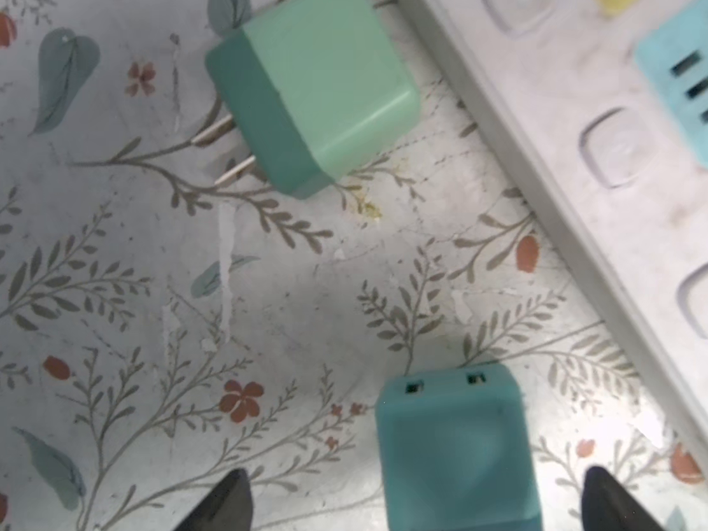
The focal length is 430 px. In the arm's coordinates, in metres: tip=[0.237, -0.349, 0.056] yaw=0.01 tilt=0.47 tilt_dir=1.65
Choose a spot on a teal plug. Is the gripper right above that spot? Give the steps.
Teal plug: at (463, 507)
Going straight down, the gripper lands at: (413, 467)
Error right in the image ≈ 0.012 m
Error up in the image ≈ -0.008 m
Image right, in the arm's axes = (cos(yaw), sin(yaw)) = (cos(0.01), sin(0.01)) = (1.000, 0.010)
Image up, in the arm's axes = (-sin(yaw), cos(yaw)) = (-0.010, 1.000)
Move = error right · image right + error up · image up = 0.012 · (1.000, 0.010) + (-0.008) · (-0.010, 1.000) = (0.012, -0.008) m
Goal = tip + move = (0.237, -0.349) + (0.012, -0.008) = (0.249, -0.357) m
Length of the move = √(0.012² + (-0.008)²) = 0.014 m
Lined up (within 0.02 m)? 0.014 < 0.02, so yes
